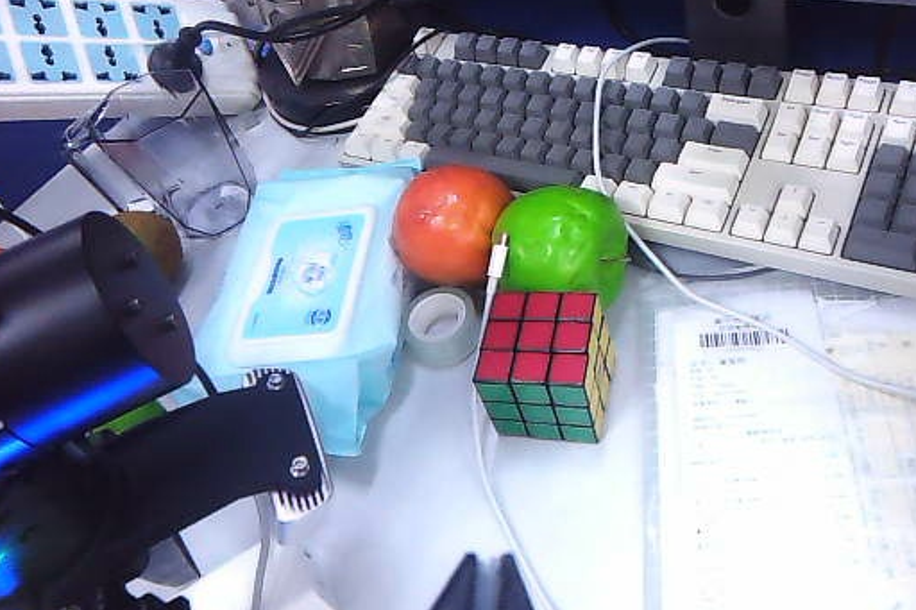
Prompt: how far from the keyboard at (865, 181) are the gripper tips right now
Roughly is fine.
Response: ~0.42 meters.

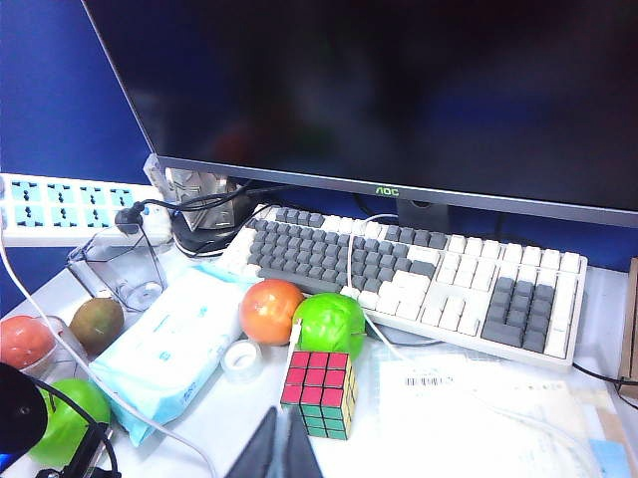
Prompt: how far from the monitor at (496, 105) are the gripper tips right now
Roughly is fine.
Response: ~0.31 meters.

